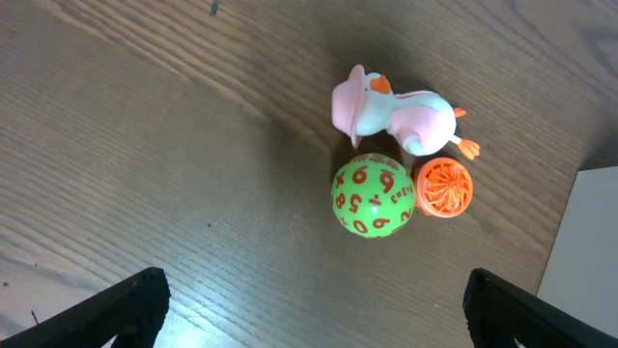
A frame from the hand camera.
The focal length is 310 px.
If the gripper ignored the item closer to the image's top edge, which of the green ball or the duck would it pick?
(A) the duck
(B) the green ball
B
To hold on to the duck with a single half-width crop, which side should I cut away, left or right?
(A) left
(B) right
A
